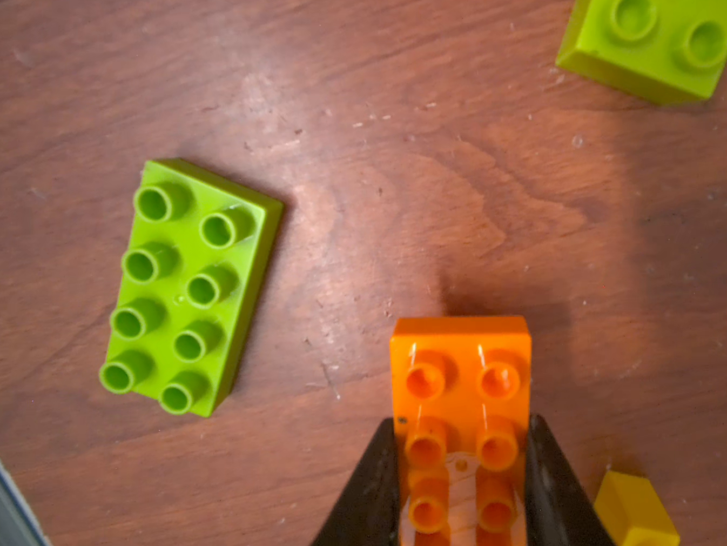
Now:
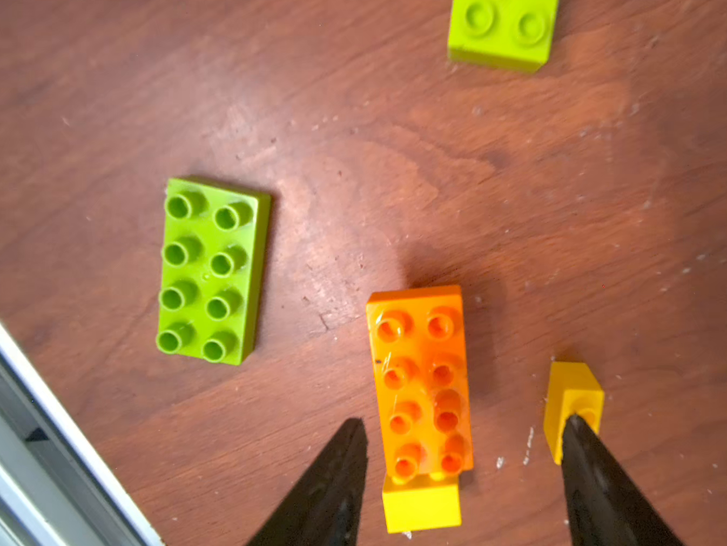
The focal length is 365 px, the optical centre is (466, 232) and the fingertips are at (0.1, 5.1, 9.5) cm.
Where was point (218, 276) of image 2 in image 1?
[196, 305]
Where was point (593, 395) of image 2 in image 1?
[665, 540]
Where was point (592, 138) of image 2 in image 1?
[721, 204]
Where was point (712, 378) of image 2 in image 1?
out of view
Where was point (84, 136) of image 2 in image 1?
[41, 80]
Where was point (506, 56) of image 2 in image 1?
[656, 79]
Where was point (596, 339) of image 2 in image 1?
[666, 452]
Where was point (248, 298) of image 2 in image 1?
[233, 334]
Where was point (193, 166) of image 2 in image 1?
[185, 146]
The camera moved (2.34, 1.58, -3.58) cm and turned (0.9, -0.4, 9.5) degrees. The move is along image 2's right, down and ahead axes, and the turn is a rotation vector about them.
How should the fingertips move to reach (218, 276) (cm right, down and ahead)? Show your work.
Match in image 1: (196, 305)
Lens distortion: small
Corrected for the turn = (196, 305) rotated by (-0.9, 0.4, -9.5) degrees = (215, 354)
Shift in y = 354 - 276 = 78 px
Pixels from centre = 354 - 232 = 122 px
Depth = (focal length · move down - pixels from centre · move ahead) / shift = (365 · 1.58 - 122 · (-3.58)) / 78 = (576.7 - (-436.76)) / 78 = 1013.46 / 78 = 13.0 cm
Right of the camera = (x - centre x) · depth / focal length = (218 - 466) · 13.0 / 365 = -8.8 cm
Down from the camera = (y - centre y) · depth / focal length = (276 - 232) · 13.0 / 365 = 1.6 cm
Offset = (right, down, depth) - fingertips = (-8.8, 1.6, 13.0) - (0.1, 5.1, 9.5) = (-8.9, -3.5, 3.5) cm
Would the fingertips close on that exact spot? no
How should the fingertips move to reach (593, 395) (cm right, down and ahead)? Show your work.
Match in image 1: (665, 540)
Lens distortion: small
Corrected for the turn = (665, 540) rotated by (-0.9, 0.4, -9.5) degrees = (720, 513)
Shift in x = 720 - 593 = 127 px
Pixels from centre = 720 - 466 = 254 px
Depth = (focal length · move right - pixels from centre · move ahead) / shift = (365 · 2.34 - 254 · (-3.58)) / 127 = (854.1 - (-909.32)) / 127 = 1763.42 / 127 = 13.9 cm
Right of the camera ≈ 4.9 cm
Down from the camera ≈ 5.8 cm
Offset = (right, down, depth) - fingertips = (4.9, 5.8, 13.9) - (0.1, 5.1, 9.5) = (4.8, 0.7, 4.4) cm
Would the fingertips close on that exact spot? no
